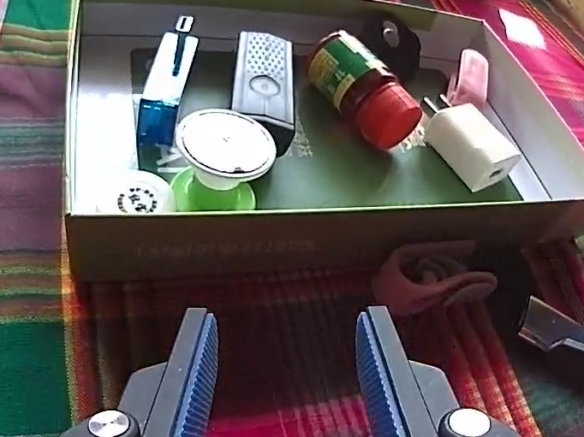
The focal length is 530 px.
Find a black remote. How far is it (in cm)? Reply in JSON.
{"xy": [262, 72], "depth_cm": 22.6}
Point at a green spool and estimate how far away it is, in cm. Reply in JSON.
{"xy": [218, 157], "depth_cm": 17.0}
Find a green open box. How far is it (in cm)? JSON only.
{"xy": [283, 244], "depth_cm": 17.2}
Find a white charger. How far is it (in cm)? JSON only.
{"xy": [471, 144], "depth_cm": 23.9}
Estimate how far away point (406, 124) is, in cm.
23.4
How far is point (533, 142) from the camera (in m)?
0.275
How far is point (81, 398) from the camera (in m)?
0.140
